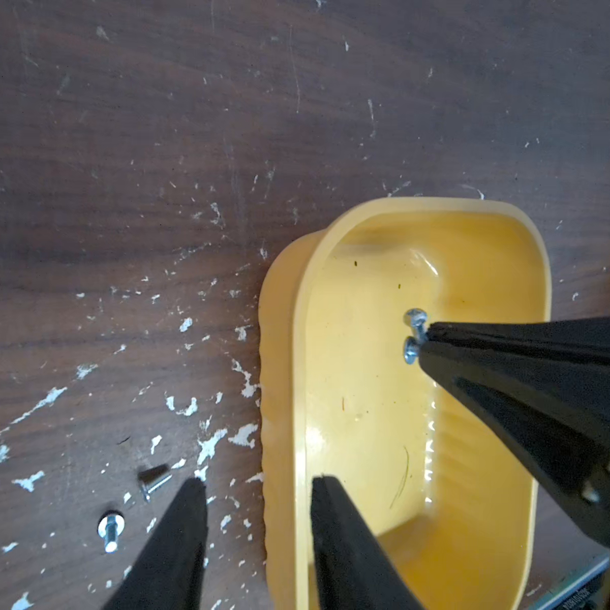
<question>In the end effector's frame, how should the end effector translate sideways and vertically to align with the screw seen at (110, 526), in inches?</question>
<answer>2.9 in to the left, then 3.3 in down</answer>
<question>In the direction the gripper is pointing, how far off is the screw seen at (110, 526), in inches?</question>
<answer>1.7 in</answer>
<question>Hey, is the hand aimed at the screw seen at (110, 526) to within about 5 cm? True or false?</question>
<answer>false</answer>
